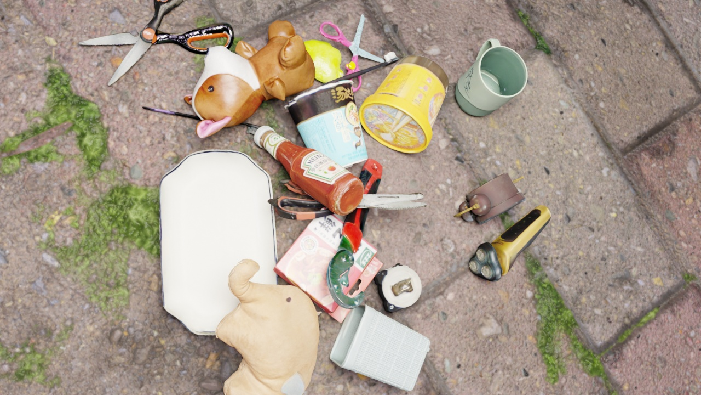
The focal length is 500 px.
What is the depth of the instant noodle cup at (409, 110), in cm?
78.8
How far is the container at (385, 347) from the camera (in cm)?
72.6
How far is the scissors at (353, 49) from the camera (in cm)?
81.2
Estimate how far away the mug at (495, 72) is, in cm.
82.2
